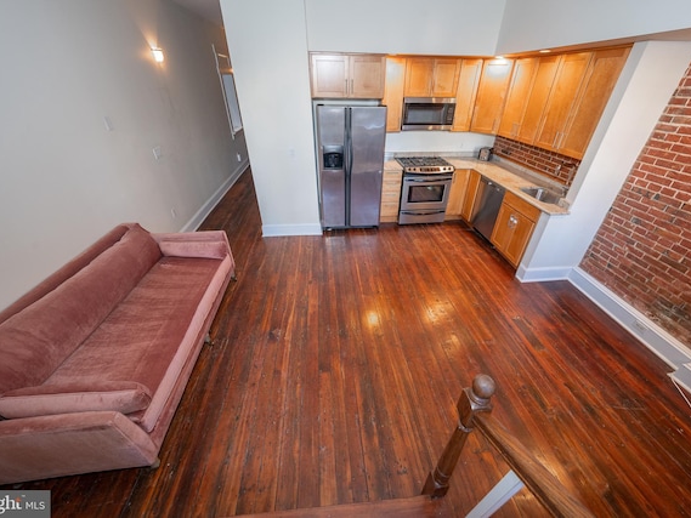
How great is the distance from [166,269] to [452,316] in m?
2.72

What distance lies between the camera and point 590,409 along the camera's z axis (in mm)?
1881

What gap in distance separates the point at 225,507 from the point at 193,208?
389cm

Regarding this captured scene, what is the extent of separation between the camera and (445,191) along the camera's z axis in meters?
4.04

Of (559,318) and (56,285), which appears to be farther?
(559,318)

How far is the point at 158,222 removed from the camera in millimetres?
3435

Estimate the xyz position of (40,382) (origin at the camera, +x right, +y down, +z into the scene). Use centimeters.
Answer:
(-171, 70, 164)

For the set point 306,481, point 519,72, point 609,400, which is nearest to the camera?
point 306,481

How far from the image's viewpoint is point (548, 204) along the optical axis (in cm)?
284

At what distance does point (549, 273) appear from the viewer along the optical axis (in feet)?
10.1

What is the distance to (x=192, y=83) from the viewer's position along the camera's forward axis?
14.6 feet

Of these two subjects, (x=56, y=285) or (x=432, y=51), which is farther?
(x=432, y=51)

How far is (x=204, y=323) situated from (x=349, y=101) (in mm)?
3374

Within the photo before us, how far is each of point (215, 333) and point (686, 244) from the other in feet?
12.9

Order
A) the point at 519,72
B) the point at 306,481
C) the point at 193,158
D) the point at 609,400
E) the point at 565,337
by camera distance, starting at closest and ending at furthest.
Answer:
the point at 306,481
the point at 609,400
the point at 565,337
the point at 519,72
the point at 193,158

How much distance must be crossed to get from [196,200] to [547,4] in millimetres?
4880

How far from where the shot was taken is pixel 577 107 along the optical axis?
260 centimetres

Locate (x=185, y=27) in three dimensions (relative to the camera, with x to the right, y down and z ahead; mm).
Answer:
(-2399, -3494, 4289)

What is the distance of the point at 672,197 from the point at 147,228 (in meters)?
4.99

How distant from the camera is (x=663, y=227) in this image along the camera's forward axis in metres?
2.24

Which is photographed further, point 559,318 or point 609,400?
point 559,318

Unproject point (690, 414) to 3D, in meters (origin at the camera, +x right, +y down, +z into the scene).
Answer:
(2.38, 1.07, 1.84)

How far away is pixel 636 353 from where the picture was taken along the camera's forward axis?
7.43 ft
